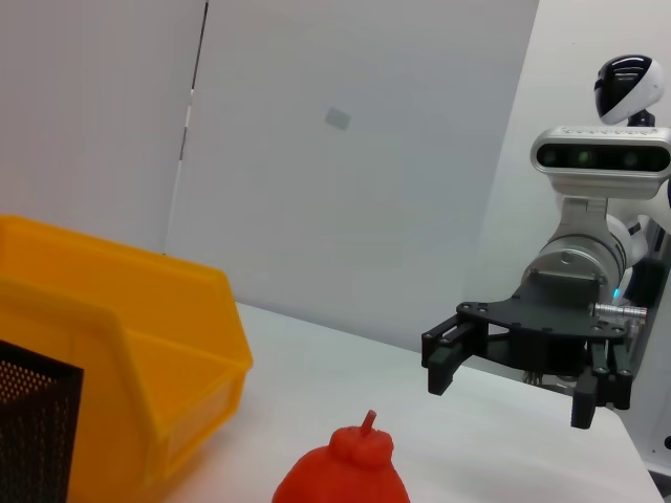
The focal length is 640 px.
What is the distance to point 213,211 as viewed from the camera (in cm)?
82.5

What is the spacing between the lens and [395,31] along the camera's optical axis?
75.6cm

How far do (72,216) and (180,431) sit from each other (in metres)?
0.363

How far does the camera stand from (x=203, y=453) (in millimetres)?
443

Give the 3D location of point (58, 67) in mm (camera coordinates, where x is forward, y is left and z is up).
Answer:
(576, 241, 167)

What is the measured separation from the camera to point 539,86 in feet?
7.494

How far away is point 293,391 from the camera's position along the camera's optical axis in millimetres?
584

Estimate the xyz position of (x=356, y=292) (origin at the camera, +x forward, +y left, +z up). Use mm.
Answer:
(804, -36, -49)

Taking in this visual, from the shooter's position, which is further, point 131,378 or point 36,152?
point 36,152

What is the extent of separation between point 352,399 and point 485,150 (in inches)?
13.63

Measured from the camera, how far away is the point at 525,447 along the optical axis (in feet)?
1.876

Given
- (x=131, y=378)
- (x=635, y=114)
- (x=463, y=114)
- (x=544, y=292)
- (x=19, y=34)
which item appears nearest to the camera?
(x=131, y=378)

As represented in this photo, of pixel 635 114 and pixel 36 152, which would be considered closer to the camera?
pixel 36 152

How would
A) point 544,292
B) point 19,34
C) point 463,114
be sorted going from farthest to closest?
1. point 463,114
2. point 19,34
3. point 544,292

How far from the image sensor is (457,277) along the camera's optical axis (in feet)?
2.565

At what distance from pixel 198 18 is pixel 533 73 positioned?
5.807 feet

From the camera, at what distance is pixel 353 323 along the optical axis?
809 mm

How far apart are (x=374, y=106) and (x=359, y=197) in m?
0.111

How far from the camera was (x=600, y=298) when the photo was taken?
1.334 feet

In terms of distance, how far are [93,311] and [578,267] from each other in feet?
0.979

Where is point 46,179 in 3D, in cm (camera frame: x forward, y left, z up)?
(60.0, 26.2, 6.9)

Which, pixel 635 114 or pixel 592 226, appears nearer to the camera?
pixel 592 226

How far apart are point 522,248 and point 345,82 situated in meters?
1.735
